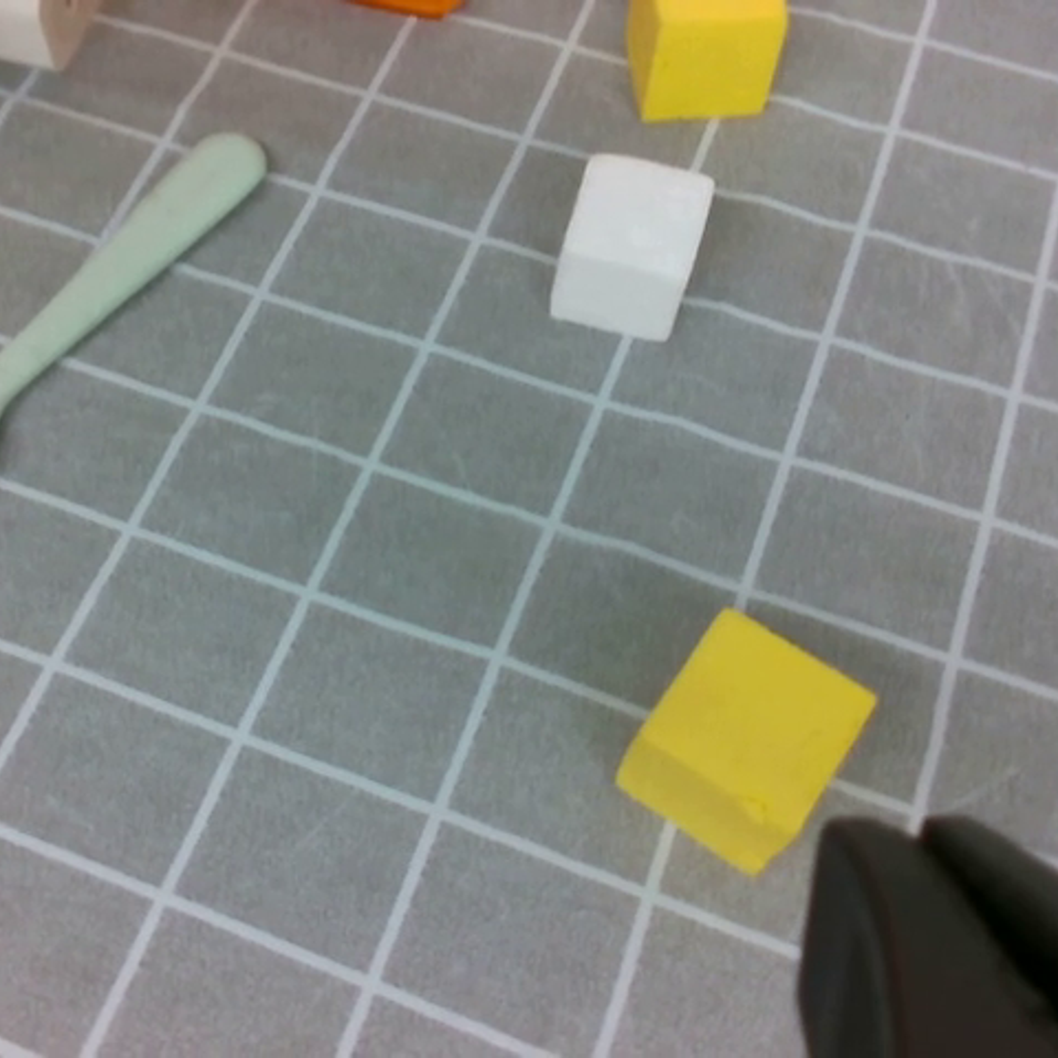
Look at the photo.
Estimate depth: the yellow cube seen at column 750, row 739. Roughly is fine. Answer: It's 10 in away.
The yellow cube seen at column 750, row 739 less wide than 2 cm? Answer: nope
